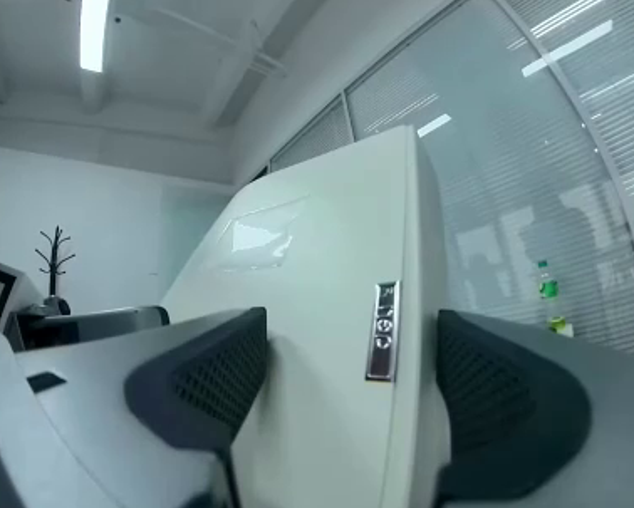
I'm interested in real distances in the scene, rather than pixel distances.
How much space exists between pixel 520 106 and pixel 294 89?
1725mm

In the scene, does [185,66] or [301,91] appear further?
[185,66]

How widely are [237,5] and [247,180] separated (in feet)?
5.337

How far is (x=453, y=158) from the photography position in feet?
2.858

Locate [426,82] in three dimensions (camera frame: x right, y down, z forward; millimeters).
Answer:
(500, -775, 911)

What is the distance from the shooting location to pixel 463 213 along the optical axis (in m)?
0.865

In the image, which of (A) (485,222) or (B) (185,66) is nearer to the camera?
(A) (485,222)

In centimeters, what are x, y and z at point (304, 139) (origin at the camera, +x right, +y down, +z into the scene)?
(-10.8, -81.7, 170.6)

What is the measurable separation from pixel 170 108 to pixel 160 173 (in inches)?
32.62

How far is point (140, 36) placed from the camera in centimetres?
151.7

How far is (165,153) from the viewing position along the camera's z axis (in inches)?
100.98

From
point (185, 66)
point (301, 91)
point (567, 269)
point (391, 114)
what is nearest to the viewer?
point (567, 269)

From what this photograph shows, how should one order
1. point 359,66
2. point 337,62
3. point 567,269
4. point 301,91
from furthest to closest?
point 301,91 → point 337,62 → point 359,66 → point 567,269

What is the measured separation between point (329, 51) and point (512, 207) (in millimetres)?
1614

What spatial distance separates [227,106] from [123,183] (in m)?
1.460

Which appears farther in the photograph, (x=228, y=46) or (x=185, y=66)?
(x=185, y=66)

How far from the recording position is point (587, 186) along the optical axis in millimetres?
505

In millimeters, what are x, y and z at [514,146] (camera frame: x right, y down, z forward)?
(702, -352, 677)

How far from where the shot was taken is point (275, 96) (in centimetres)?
206.1

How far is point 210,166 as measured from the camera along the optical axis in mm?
2838

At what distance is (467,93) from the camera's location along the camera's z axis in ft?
2.545

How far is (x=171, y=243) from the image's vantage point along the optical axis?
224.1 cm

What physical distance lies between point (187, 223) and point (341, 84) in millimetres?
1908
